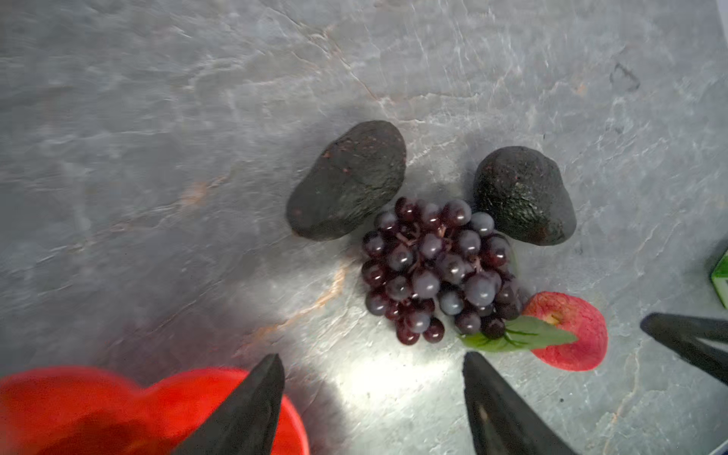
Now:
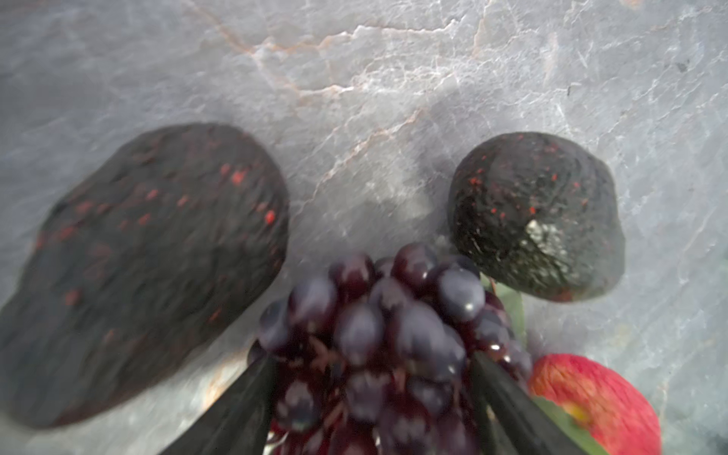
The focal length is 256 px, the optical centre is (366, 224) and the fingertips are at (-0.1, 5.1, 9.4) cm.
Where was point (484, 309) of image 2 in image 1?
[493, 232]
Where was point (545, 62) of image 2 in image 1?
[528, 119]
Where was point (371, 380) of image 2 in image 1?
[435, 237]
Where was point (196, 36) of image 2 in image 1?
[357, 92]
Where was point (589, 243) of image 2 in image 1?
[546, 195]
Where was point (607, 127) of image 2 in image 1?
[571, 160]
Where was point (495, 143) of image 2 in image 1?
[497, 151]
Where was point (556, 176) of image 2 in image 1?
[526, 163]
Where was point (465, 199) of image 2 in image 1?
[484, 177]
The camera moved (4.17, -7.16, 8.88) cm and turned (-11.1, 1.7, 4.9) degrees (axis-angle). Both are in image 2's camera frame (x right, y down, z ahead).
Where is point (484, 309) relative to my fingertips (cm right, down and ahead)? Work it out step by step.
In image 1: (493, 232)
Lens distortion: small
With the camera's turn undone = (493, 232) rotated by (11.1, -1.7, -4.9) degrees = (484, 172)
Parallax in y = 172 - 309 = -137 px
Pixels from centre = 172 - 224 = -52 px
Depth = (focal length · move down - pixels from centre · move ahead) / parallax = (256 · (-7.16) - (-52) · 8.88) / (-137) = (-1832.96 - (-461.76)) / (-137) = -1371.2 / (-137) = 10.0 cm
Right of the camera ≈ 4.6 cm
Down from the camera ≈ 3.1 cm
From the fingertips = (right, down, depth) - fingertips = (4.6, 3.1, 10.0) - (-0.1, 5.1, 9.4) = (4.7, -2.0, 0.6) cm
If I closed now, would that point be between the fingertips? maybe
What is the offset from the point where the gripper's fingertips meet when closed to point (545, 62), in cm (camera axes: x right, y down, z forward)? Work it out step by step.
In image 1: (528, 119)
Lens distortion: small
With the camera's turn undone = (528, 119) rotated by (11.1, -1.7, -4.9) degrees = (522, 43)
Parallax in x = 522 - 545 = -23 px
Pixels from centre = 522 - 366 = 156 px
Depth = (focal length · move right - pixels from centre · move ahead) / parallax = (256 · 4.17 - 156 · 8.88) / (-23) = (1067.52 - 1385.28) / (-23) = -317.76 / (-23) = 13.8 cm
Right of the camera ≈ 9.7 cm
Down from the camera ≈ -8.2 cm
From the fingertips = (right, down, depth) - fingertips = (9.7, -8.2, 13.8) - (-0.1, 5.1, 9.4) = (9.8, -13.3, 4.4) cm
If I closed now, would that point be between the fingertips? no
